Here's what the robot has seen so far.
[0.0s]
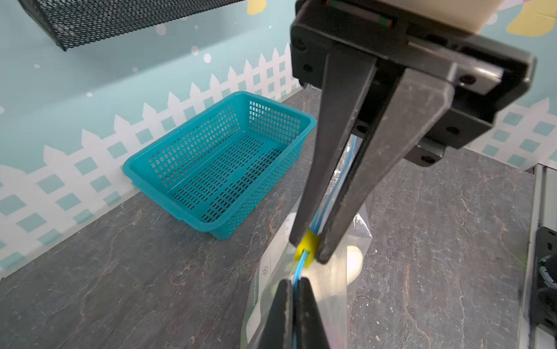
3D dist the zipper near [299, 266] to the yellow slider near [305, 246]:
9 millimeters
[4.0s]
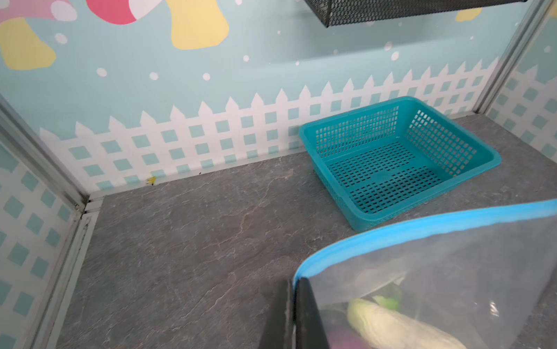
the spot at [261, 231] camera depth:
483 millimeters
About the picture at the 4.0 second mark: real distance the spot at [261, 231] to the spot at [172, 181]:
264 millimeters
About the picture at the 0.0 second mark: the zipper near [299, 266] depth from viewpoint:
102 millimeters
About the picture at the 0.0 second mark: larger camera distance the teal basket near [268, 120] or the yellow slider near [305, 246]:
the teal basket
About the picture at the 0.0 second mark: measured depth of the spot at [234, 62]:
655 millimeters
